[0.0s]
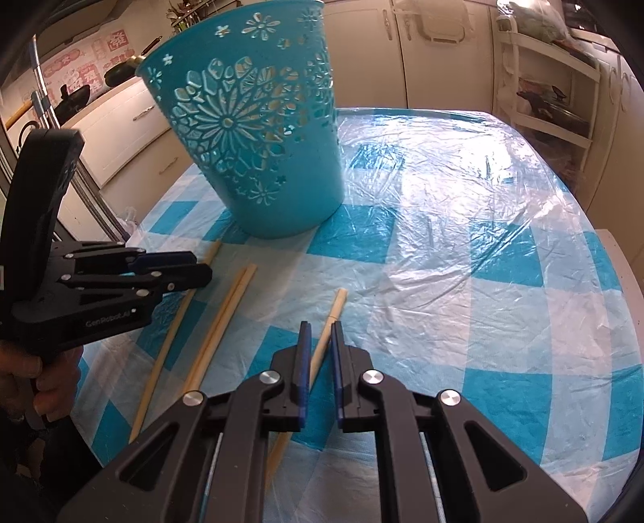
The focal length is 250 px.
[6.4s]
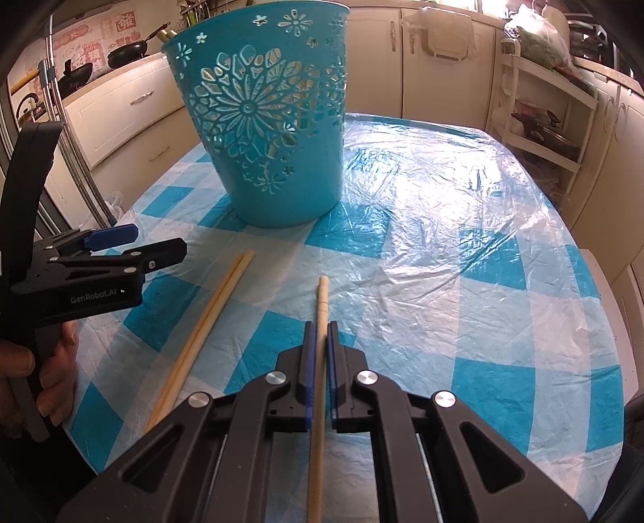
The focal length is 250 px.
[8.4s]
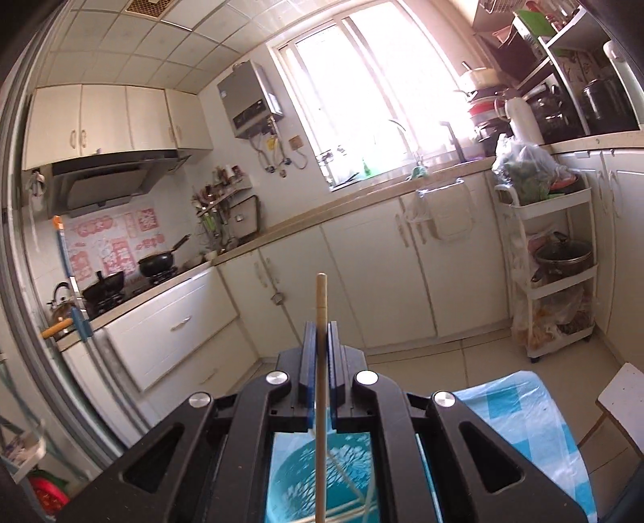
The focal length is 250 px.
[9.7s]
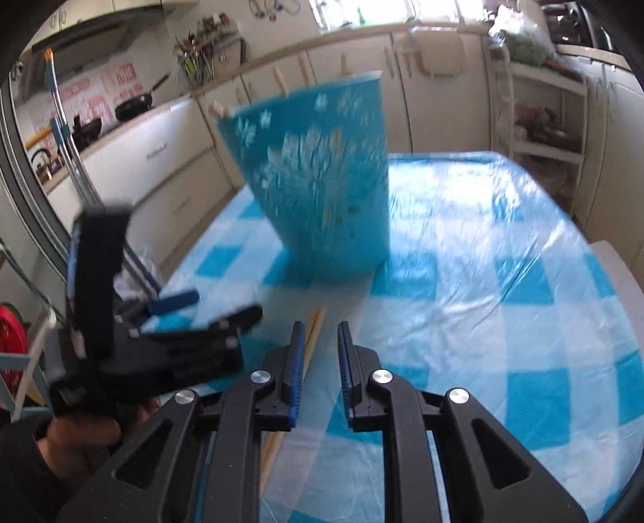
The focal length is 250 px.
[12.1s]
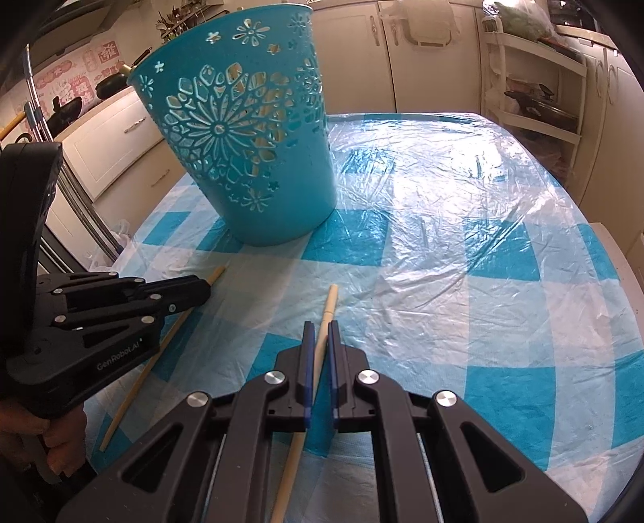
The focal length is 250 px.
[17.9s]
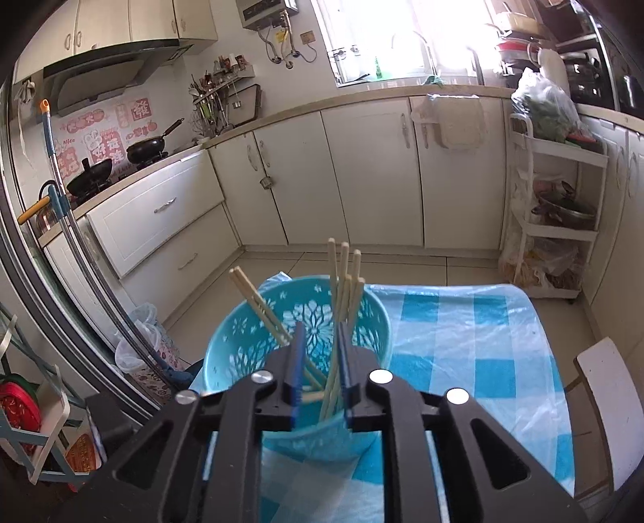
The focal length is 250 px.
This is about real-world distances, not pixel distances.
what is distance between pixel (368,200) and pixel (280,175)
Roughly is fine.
~44 centimetres
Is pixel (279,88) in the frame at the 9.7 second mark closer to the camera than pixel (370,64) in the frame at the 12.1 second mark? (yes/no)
no
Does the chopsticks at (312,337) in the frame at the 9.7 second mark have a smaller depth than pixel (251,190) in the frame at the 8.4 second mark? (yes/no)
yes
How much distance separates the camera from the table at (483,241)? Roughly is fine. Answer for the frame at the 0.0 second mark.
~14 centimetres
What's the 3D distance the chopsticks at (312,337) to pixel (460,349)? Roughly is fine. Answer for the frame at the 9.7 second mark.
~11 centimetres
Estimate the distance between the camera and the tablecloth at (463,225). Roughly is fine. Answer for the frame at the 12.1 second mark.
~16 centimetres
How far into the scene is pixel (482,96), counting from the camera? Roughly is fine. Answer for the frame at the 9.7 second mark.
~64 centimetres
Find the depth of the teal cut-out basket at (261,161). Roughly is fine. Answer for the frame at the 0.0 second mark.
~13 centimetres
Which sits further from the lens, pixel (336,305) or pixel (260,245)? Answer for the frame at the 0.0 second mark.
pixel (260,245)
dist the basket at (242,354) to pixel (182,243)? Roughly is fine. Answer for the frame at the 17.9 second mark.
~117 centimetres
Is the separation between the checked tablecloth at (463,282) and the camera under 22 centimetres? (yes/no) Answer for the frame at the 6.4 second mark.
yes
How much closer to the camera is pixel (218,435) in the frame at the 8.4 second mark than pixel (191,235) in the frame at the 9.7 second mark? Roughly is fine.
118 centimetres
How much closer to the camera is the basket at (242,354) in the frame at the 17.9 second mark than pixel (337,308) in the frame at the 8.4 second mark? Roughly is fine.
100 centimetres
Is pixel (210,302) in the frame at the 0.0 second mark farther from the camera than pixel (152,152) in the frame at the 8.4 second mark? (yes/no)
no
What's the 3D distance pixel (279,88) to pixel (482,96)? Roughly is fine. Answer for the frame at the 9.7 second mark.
~90 centimetres
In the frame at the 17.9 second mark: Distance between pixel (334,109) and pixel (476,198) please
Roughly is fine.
~68 centimetres
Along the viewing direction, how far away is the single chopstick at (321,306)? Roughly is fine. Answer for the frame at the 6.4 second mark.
~14 centimetres
